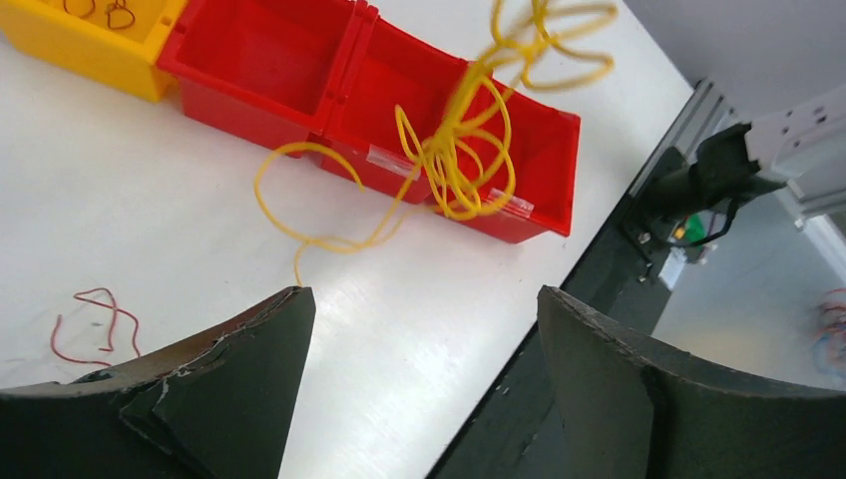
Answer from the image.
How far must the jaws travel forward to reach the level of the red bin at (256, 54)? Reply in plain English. The approach-axis offset between the TCP and the red bin at (256, 54) is 31.2 centimeters.
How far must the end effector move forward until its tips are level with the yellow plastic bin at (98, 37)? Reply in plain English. The axial distance from the jaws to the yellow plastic bin at (98, 37) is 20.1 centimeters.
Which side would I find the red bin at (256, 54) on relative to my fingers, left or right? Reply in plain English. For alignment with the red bin at (256, 54), the direction of travel is left.
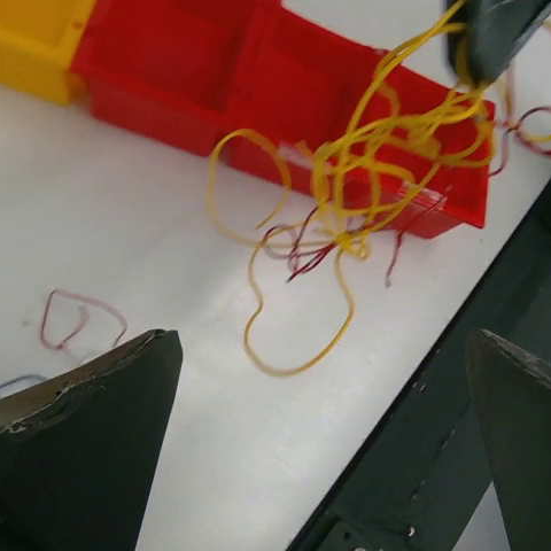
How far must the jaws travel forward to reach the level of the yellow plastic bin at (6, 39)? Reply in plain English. The approach-axis offset between the TCP and the yellow plastic bin at (6, 39) is 26.0 centimeters.
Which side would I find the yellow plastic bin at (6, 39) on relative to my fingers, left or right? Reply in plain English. For alignment with the yellow plastic bin at (6, 39), the direction of travel is left.
